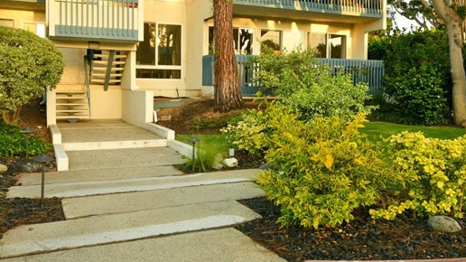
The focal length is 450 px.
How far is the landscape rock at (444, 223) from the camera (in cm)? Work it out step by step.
Endpoints: (426, 222), (461, 226)
Actual size ~ 36.9 cm
Apparent size = sqrt((461 - 426)**2 + (226 - 222)**2) = 35 px
Depth = focal length * actual size / apparent size = 450 * 36.9 / 35 = 474.4 cm
